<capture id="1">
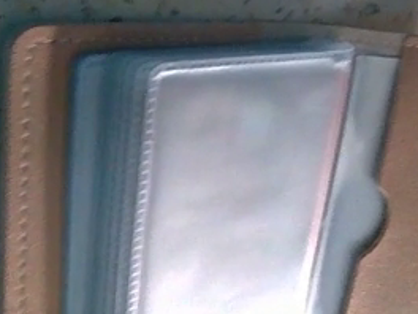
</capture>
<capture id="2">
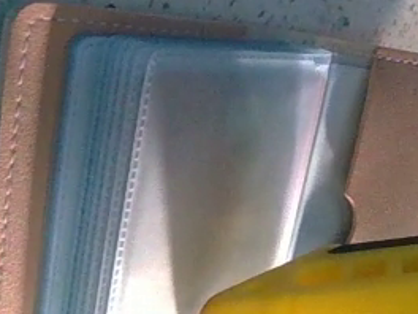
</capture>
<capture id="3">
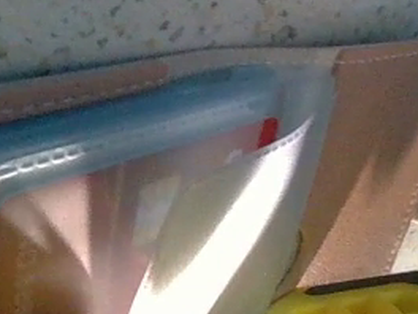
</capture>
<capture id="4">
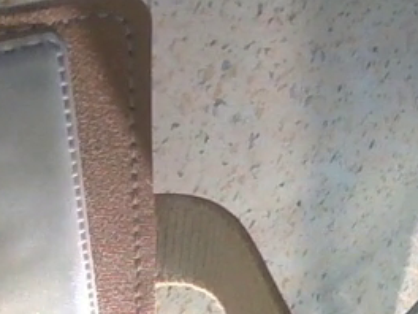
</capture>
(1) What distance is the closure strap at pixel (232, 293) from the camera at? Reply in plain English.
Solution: Seen from the camera, the closure strap at pixel (232, 293) lies at a depth of 11.0 cm.
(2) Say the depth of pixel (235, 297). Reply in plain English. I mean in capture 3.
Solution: The depth of pixel (235, 297) is 12.6 cm.
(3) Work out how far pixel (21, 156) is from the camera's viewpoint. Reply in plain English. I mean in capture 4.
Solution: The distance between the lens and pixel (21, 156) is 8.2 cm.
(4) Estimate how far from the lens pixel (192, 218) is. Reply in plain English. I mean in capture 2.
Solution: From the lens, pixel (192, 218) is about 13.5 cm away.
